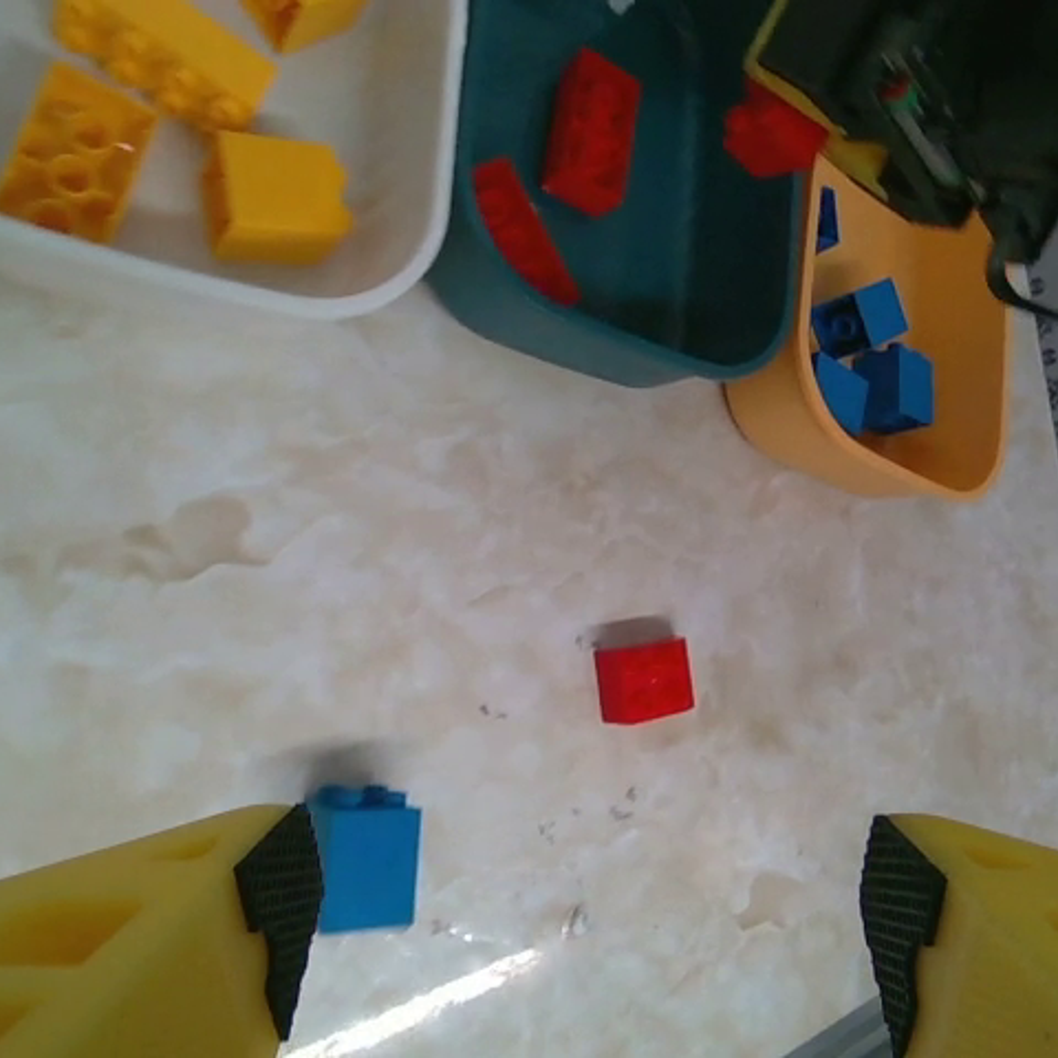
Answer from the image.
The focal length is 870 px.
Input: Which side edge of the image, right or left, would the blue plastic brick located at (366, 827) reach if pushed sideways along the longest route out?
Output: right
Input: To stop the blue plastic brick located at (366, 827) from being pushed sideways into the red cube-shaped brick located at (646, 682), which side of the blue plastic brick located at (366, 827) should a stopper go on, left or right, as the camera sees it?
Output: right
